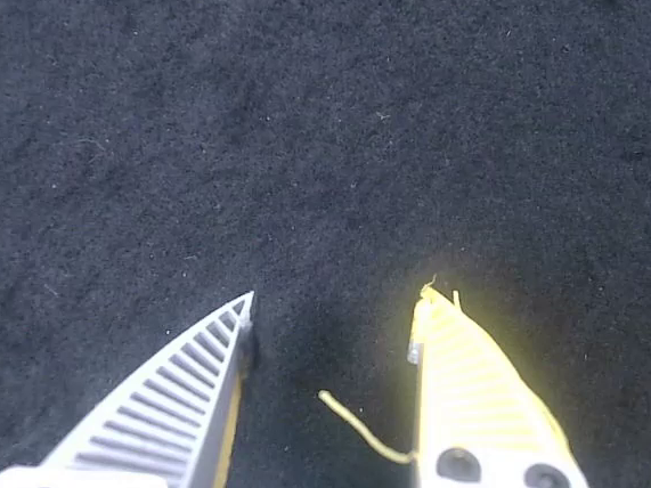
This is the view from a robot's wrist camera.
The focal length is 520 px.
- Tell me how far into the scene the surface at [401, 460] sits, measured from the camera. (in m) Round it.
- 0.15m.
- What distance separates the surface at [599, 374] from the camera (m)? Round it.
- 0.17m.
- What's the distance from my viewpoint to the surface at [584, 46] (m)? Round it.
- 0.19m.
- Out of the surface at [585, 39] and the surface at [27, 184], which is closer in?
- The surface at [27, 184].
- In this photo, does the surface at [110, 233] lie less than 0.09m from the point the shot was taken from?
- No.
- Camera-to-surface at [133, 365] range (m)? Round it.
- 0.15m.
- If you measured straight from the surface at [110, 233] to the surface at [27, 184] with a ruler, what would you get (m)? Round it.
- 0.03m.
